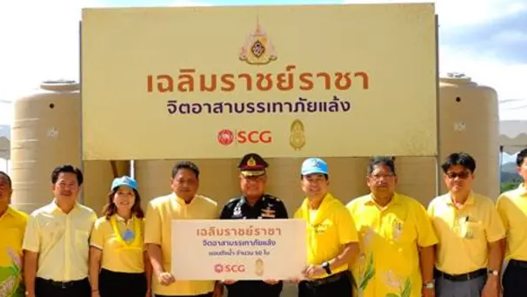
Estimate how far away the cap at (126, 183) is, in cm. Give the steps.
Edge pixels: (111, 185), (138, 184)
True size ~ 18.8 cm
Size in the image = sqrt((138 - 111)**2 + (185 - 184)**2) = 27 px
Focal length ~ 510 px
Distance = focal length * true size / size in the image = 510 * 18.8 / 27 = 355.1 cm
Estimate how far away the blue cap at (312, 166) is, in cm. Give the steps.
Edge pixels: (300, 167), (328, 166)
True size ~ 17.9 cm
Size in the image = sqrt((328 - 300)**2 + (167 - 166)**2) = 28 px
Distance = focal length * true size / size in the image = 510 * 17.9 / 28 = 326.0 cm
